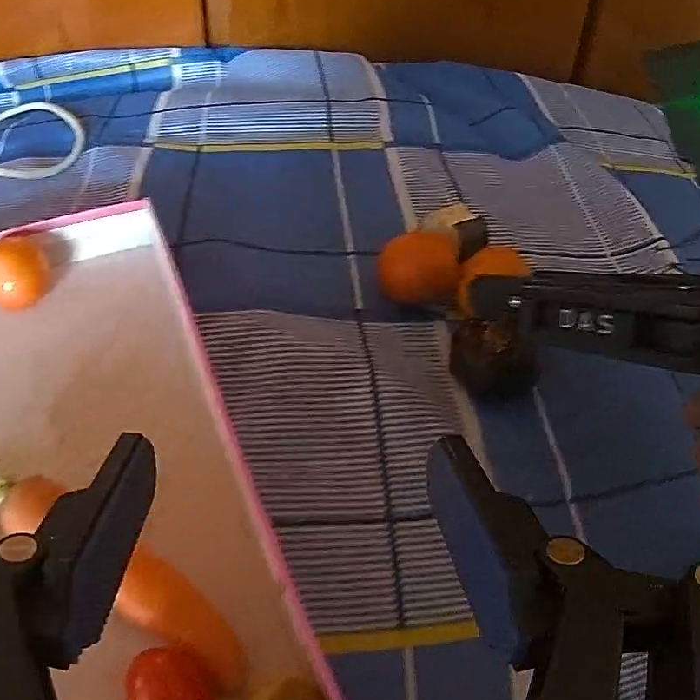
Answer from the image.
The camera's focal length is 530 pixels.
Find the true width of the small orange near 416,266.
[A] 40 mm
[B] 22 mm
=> A
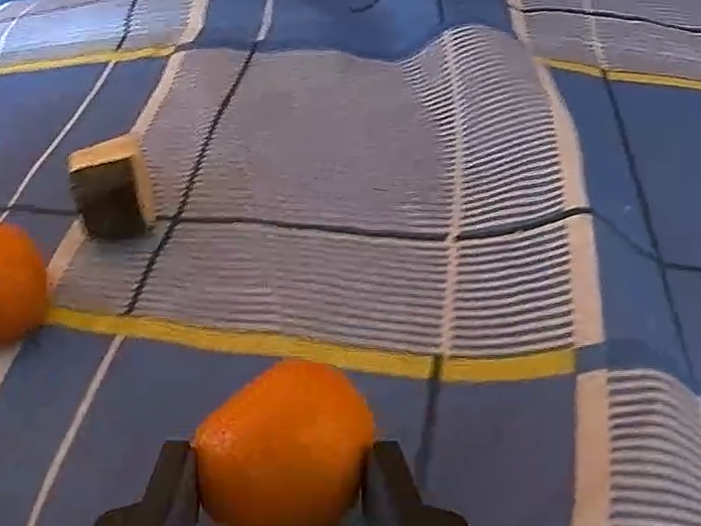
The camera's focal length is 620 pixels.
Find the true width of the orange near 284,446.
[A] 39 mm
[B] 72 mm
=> A
